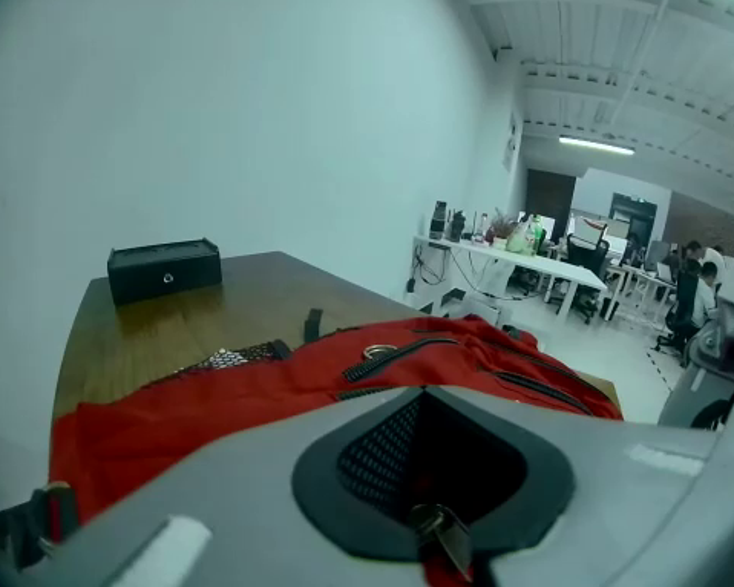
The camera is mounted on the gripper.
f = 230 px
The range offset of the spot at x=298, y=219 beyond the spot at x=509, y=341 is 52.5 centimeters.
The range offset of the spot at x=555, y=173 beyond the spot at x=454, y=104 is 244.8 centimeters.
The range offset of the spot at x=534, y=222 beyond the spot at x=334, y=212 is 29.8 centimeters.
In this image, the depth of the spot at x=340, y=183 is roughly 91.5 centimeters.
The Euclidean distance from the spot at x=340, y=183 to the spot at x=534, y=222 measures 126.6 centimeters.
Straight-line distance, the spot at x=509, y=341 to the spot at x=298, y=219: 79.0 centimeters.
